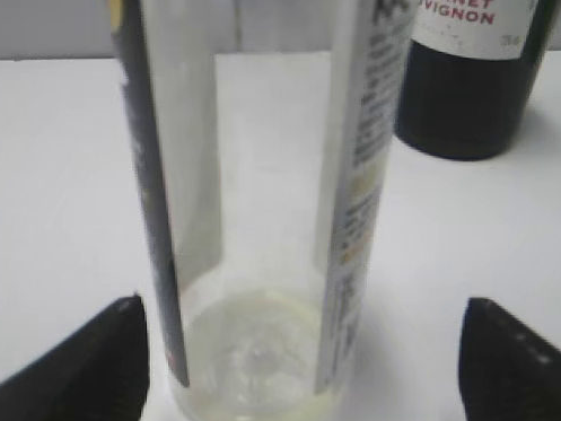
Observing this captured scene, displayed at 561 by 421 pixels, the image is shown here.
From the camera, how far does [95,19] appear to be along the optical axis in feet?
1.008

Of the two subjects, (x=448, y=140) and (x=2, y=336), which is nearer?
(x=2, y=336)

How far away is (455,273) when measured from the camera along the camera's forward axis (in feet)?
0.640

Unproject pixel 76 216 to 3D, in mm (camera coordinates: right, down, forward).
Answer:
(-79, 2, 218)

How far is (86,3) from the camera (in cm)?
30.0

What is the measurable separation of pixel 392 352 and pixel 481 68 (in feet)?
0.378

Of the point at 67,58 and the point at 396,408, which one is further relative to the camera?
the point at 67,58

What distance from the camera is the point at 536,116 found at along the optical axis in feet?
0.918

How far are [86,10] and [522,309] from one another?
262 millimetres

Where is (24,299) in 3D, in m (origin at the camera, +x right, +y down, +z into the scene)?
(-0.084, 0.029, 0.186)

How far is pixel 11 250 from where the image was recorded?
20.3 cm

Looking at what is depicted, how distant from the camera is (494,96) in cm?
22.0

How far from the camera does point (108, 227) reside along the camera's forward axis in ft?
0.699

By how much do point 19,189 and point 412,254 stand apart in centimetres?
15.9

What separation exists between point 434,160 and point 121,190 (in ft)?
0.450

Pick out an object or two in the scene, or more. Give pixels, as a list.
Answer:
- bottle (259, 183)

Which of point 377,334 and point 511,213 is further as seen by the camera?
point 511,213

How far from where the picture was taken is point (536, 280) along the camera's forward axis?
0.634 feet
